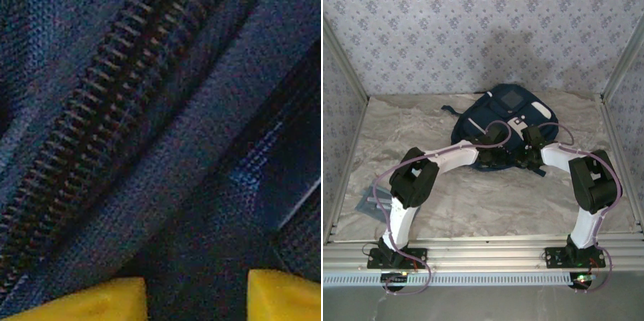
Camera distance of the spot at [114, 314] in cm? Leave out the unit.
7.9
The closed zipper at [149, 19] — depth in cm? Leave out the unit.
6.7
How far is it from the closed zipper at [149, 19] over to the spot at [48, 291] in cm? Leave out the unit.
4.3
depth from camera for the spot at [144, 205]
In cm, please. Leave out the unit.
7.7
